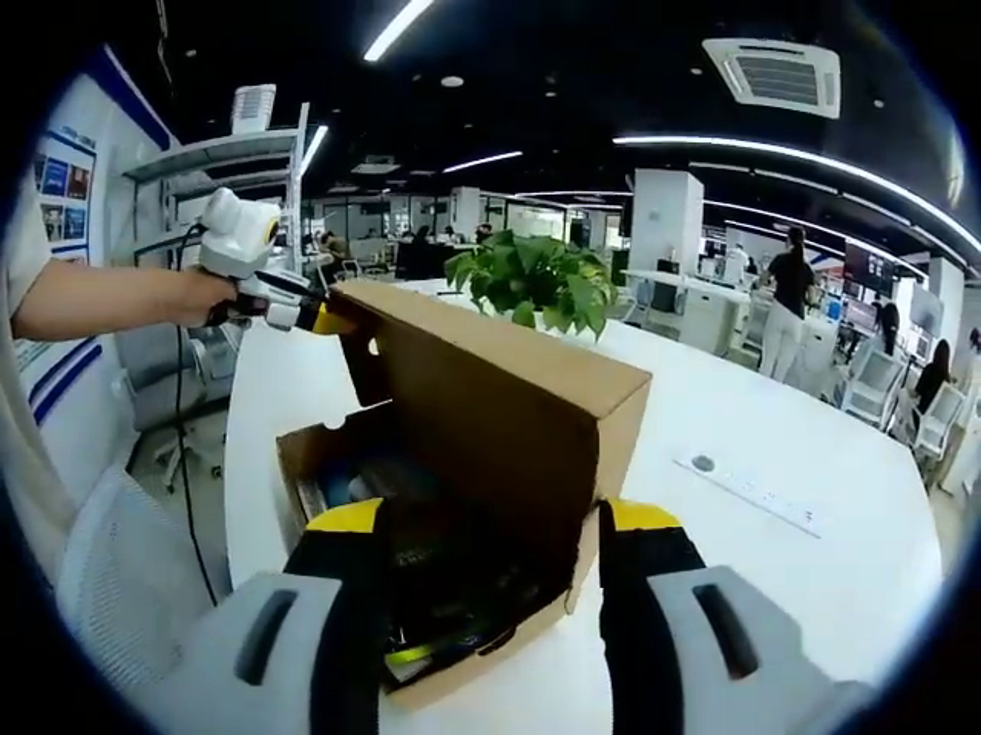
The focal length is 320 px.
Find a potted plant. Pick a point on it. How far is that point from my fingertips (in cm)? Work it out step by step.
Where the fingertips would meet: pixel (519, 493), depth ≈ 12.8 cm
Potted plant: pixel (515, 274), depth ≈ 60.2 cm
Ahead = object depth - fingertip depth = 60.2 - 12.8 = 47.4 cm
Right of the fingertips ≈ 3.3 cm
Down from the fingertips ≈ -22.2 cm
Total distance = √(ahead² + right² + down²) = √(47.4² + 3.3² + (-22.2)²) = 52.4 cm
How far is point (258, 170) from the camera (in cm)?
217.7
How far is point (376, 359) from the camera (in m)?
0.343
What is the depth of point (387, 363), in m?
0.333
